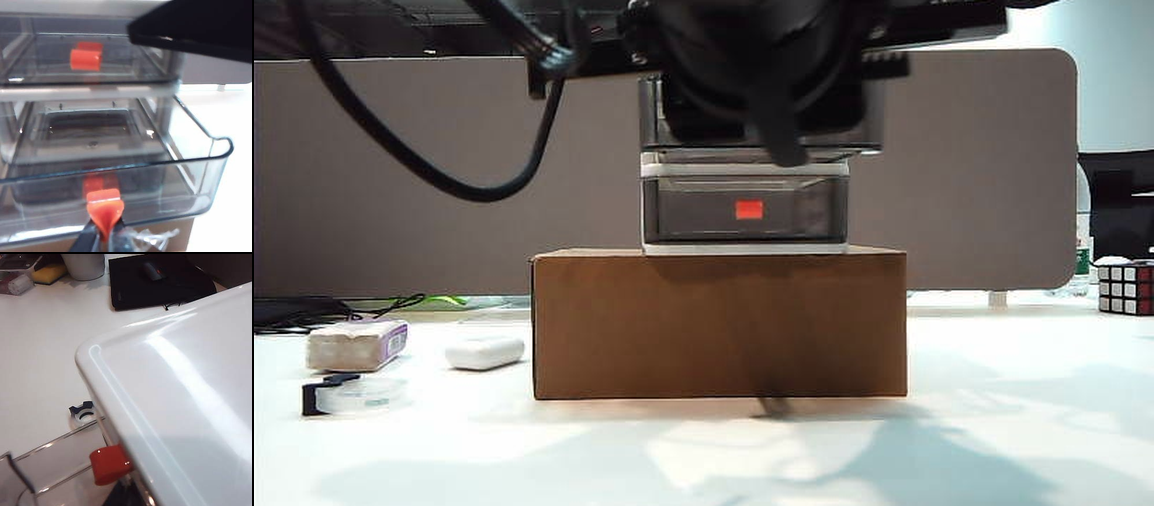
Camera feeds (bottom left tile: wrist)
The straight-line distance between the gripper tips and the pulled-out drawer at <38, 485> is 300 mm.
